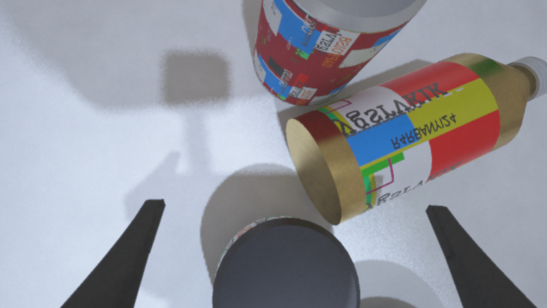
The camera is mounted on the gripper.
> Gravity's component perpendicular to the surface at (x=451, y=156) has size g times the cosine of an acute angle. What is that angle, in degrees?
41
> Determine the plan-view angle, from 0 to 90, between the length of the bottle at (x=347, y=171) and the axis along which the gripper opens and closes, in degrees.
24
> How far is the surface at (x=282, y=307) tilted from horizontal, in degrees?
0
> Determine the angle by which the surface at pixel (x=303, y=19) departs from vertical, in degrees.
0
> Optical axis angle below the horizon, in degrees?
78
